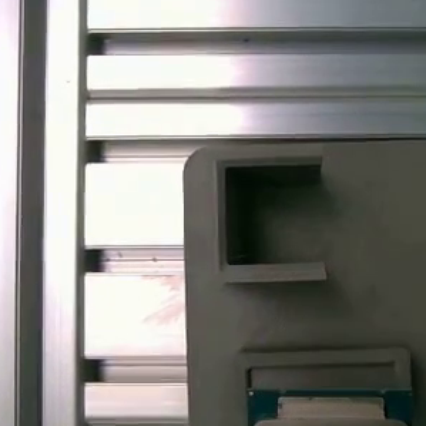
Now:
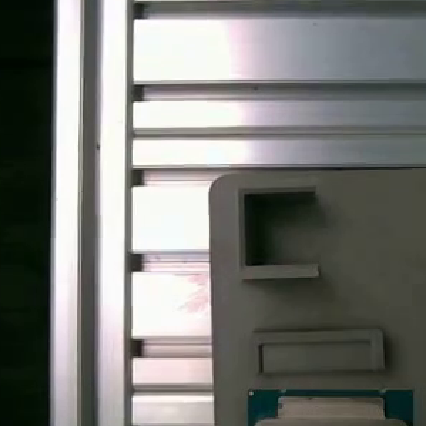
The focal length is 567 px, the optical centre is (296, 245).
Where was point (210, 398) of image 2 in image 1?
out of view
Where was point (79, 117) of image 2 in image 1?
[17, 75]
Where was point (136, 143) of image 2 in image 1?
[90, 108]
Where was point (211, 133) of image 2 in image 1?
[187, 95]
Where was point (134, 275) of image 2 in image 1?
[88, 277]
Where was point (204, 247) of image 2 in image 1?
[178, 241]
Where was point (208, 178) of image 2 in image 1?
[183, 154]
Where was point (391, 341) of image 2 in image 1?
[419, 364]
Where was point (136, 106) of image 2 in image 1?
[91, 61]
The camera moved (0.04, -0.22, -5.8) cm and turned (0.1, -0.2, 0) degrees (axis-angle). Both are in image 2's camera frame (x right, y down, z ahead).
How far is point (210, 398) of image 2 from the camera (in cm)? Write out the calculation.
Match in image 1: out of view, so can't triangulate
Estimated depth: about 25.9 cm
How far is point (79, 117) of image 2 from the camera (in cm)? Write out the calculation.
Match in image 1: (17, 75)
Lens distortion: small
Corrected for the turn = (17, 75) rotated by (-0.1, 0.2, 0) degrees = (20, 76)
Shift in x = 20 - 79 = -59 px
Pixels from centre = 20 - 296 = -276 px
Depth = (focal length * move right - pixels from centre * move ahead) / shift = (567 * 0.04 - (-276) * (-5.8)) / (-59) = (22.68 - 1600.8) / (-59) = -1578.12 / (-59) = 26.7 cm
